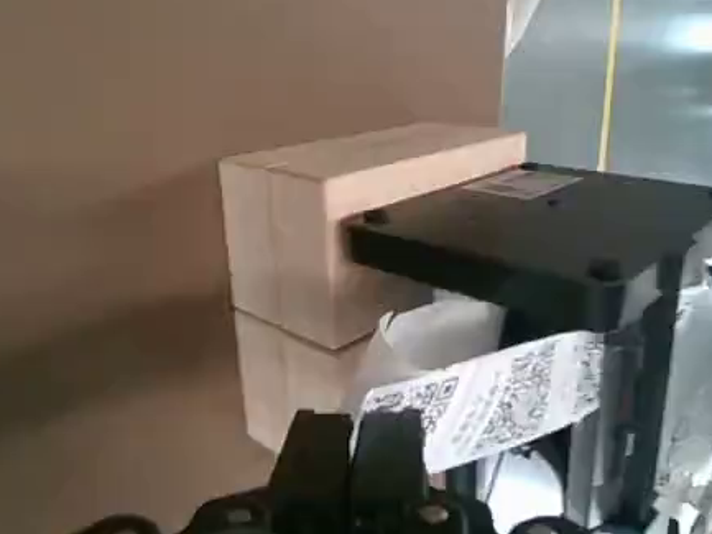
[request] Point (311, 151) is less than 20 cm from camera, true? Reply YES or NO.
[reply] NO
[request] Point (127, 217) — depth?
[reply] 36.1 cm
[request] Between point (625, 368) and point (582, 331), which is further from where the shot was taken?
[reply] point (625, 368)
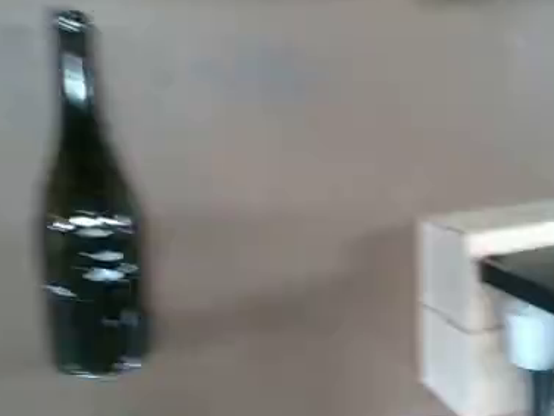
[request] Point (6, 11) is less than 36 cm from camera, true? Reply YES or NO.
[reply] NO
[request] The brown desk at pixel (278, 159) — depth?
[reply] 56.8 cm
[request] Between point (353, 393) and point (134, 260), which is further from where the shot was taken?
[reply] point (353, 393)
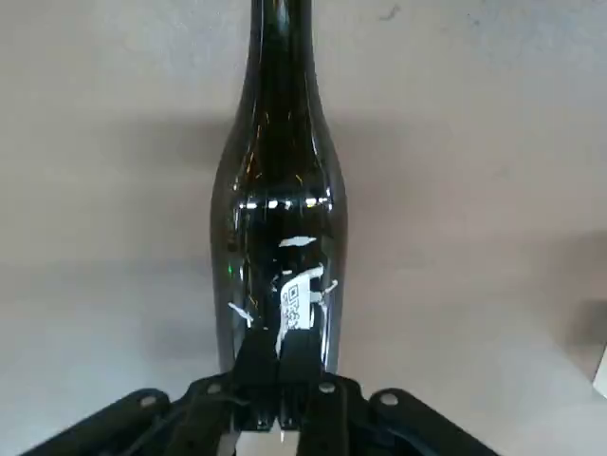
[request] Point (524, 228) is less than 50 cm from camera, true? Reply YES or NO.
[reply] YES
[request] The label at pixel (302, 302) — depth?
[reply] 20.4 cm
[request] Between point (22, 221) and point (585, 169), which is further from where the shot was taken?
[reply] point (585, 169)
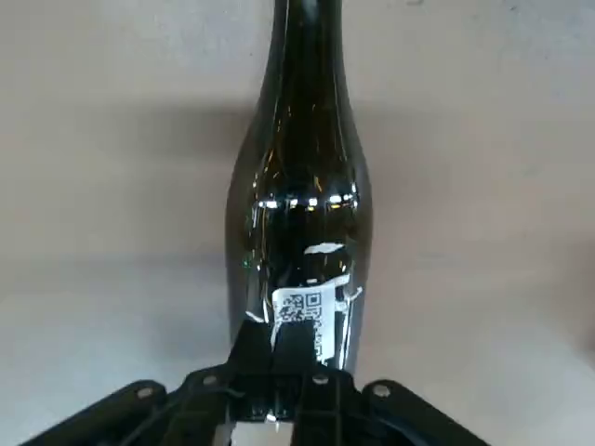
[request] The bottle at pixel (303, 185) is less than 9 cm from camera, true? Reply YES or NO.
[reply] NO
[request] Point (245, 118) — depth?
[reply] 22.2 cm
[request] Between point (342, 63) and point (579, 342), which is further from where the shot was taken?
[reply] point (579, 342)
